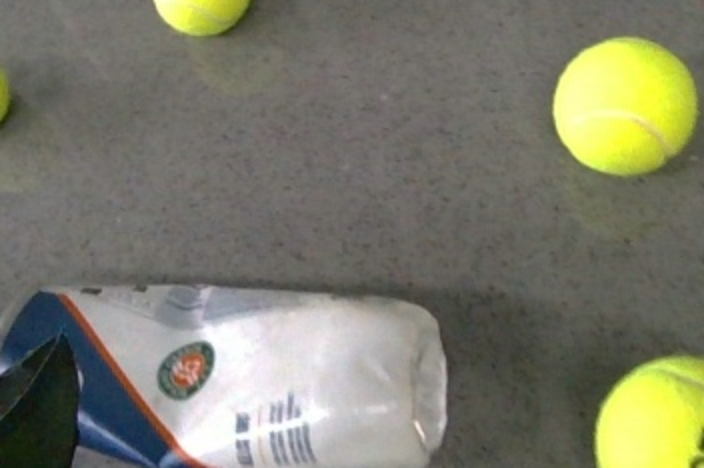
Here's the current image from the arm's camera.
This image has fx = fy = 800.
If the hand keeps moving straight where it points, how far until the fingertips are level with the ball at (625, 107)? About 26.4cm.
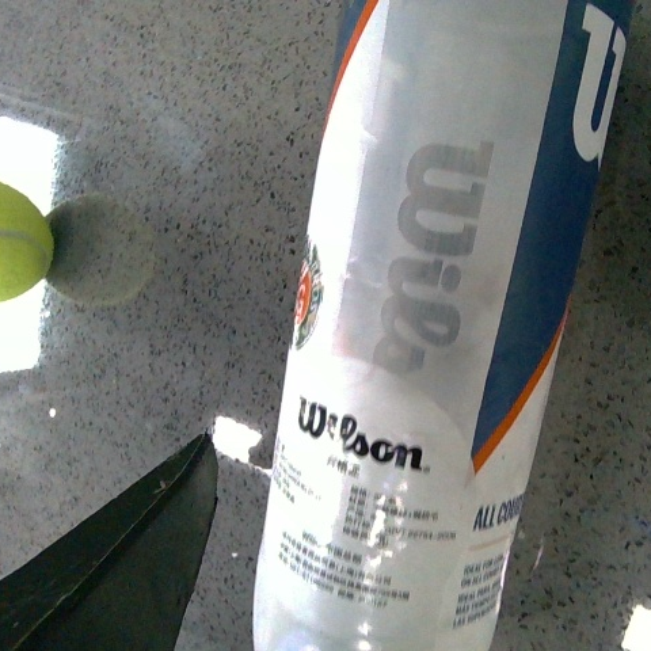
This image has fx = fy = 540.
If the hand keeps moving straight where it points, how far until the fingertips are level with the ball at (2, 236)? About 17.1cm.
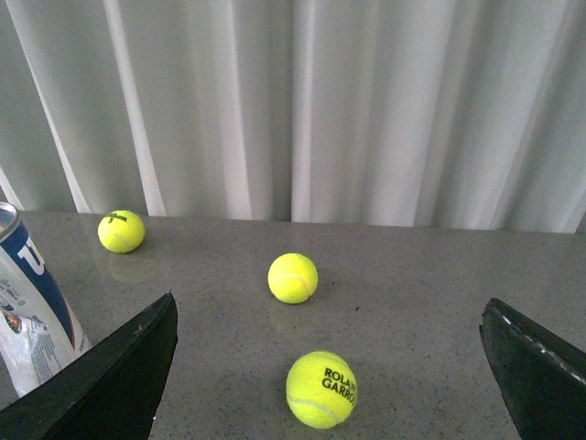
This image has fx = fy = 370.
If the hand keeps moving straight where it points, how far until the fingertips are level with the can at (43, 338)? About 12.5cm.
